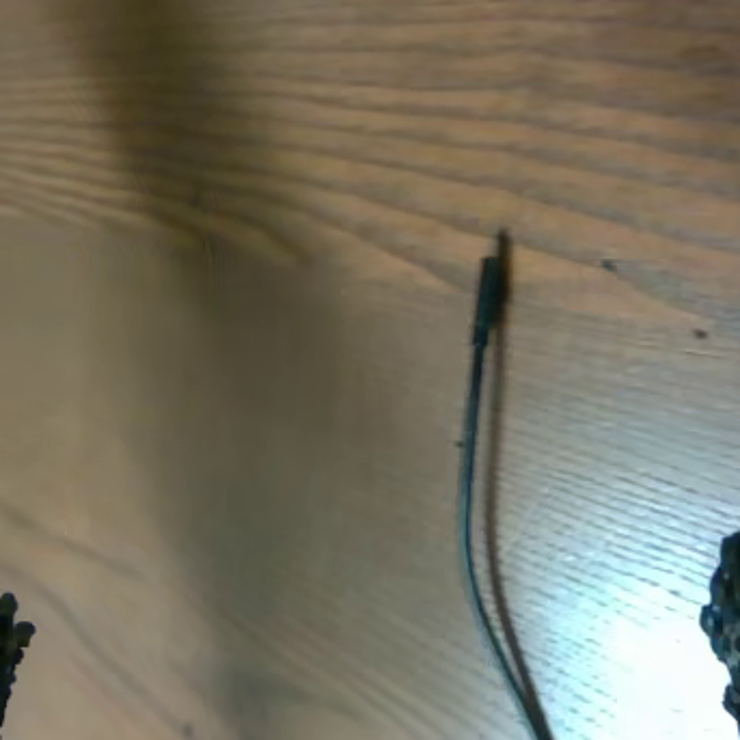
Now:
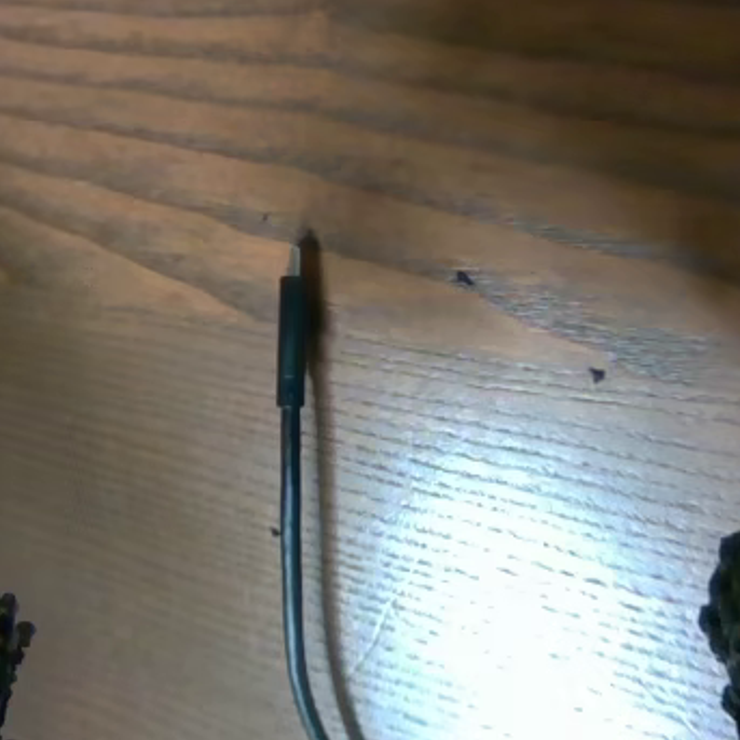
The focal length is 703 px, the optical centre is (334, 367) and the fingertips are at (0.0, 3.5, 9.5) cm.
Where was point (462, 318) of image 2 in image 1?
[606, 292]
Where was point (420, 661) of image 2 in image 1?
[555, 548]
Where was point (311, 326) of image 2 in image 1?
[500, 296]
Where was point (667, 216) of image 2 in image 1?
out of view
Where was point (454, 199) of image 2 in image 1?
[605, 210]
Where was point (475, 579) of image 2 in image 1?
[601, 485]
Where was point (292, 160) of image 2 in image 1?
[497, 183]
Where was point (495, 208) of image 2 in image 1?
[633, 216]
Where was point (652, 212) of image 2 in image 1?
out of view
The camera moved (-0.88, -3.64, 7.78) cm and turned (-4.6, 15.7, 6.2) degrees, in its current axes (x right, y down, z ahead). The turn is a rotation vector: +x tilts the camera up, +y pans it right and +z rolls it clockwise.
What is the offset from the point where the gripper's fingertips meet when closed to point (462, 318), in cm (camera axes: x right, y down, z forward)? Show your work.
In image 1: (606, 292)
Lens distortion: small
Corrected for the turn = (606, 292) rotated by (4.6, -15.7, -6.2) degrees = (391, 223)
Disparity in y = 223 − 318 = -95 px
Pixels from centre = 223 − 367 = -144 px
Depth = (focal length × move down − pixels from centre × move ahead) / disparity = (703 × (-3.64) − (-144) × 7.78) / (-95) = (-2558.92 − (-1120.32)) / (-95) = -1438.6 / (-95) = 15.1 cm
Right of the camera = (x − centre x) × depth / focal length = (462 − 334) × 15.1 / 703 = 2.7 cm
Down from the camera = (y − centre y) × depth / focal length = (318 − 367) × 15.1 / 703 = -1.1 cm
From the fingertips = (right, down, depth) − fingertips = (2.7, -1.1, 15.1) − (0.0, 3.5, 9.5) = (2.7, -4.6, 5.6) cm
Between the fingers? no
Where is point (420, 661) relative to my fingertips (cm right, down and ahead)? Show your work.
In image 1: (555, 548)
Lens distortion: small
Corrected for the turn = (555, 548) rotated by (4.6, -15.7, -6.2) degrees = (368, 468)
Disparity in y = 468 − 661 = -193 px
Pixels from centre = 468 − 367 = 101 px
Depth = (focal length × move down − pixels from centre × move ahead) / disparity = (703 × (-3.64) − 101 × 7.78) / (-193) = (-2558.92 − 785.78) / (-193) = -3344.7 / (-193) = 17.3 cm
Right of the camera = (x − centre x) × depth / focal length = (420 − 334) × 17.3 / 703 = 2.1 cm
Down from the camera = (y − centre y) × depth / focal length = (661 − 367) × 17.3 / 703 = 7.2 cm
From the fingertips = (right, down, depth) − fingertips = (2.1, 7.2, 17.3) − (0.0, 3.5, 9.5) = (2.1, 3.7, 7.8) cm
Between the fingers? no
